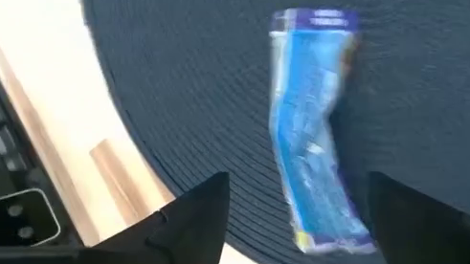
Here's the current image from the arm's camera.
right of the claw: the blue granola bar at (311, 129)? yes
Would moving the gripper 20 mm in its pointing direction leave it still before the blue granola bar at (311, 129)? yes
